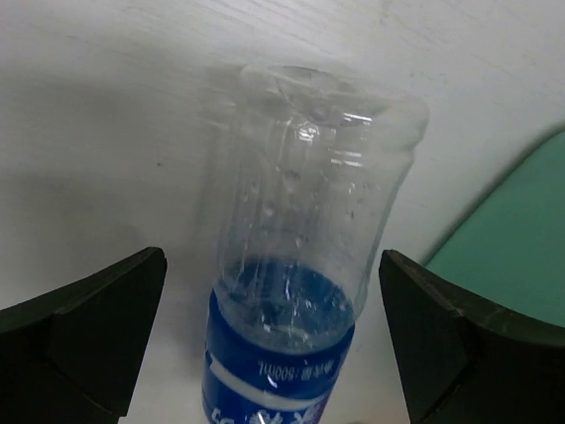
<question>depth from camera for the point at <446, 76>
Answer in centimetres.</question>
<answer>17.6 centimetres</answer>
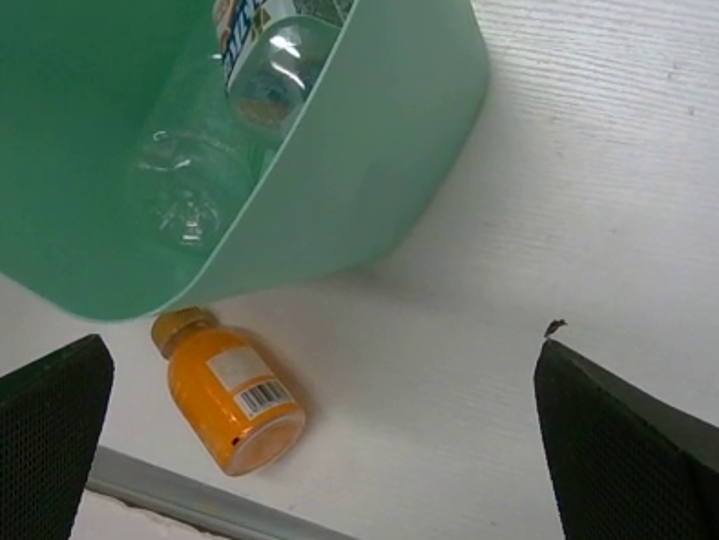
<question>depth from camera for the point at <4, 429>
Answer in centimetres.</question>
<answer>10.4 centimetres</answer>
